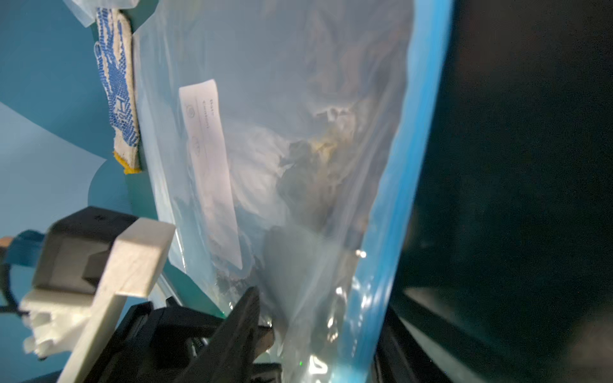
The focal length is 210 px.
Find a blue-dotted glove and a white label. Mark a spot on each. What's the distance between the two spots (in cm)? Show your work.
Blue-dotted glove: pixel (113, 45), depth ≈ 26.2 cm
White label: pixel (199, 97), depth ≈ 15.0 cm
Gap across the image ≈ 19.0 cm
Depth gap = 26.2 − 15.0 = 11.2 cm
Total distance = √(gap across the image² + depth gap²) = √(19.0² + 11.2²) = 22.1 cm
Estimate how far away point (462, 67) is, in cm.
6.1
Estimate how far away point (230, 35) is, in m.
0.110
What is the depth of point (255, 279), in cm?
16.4
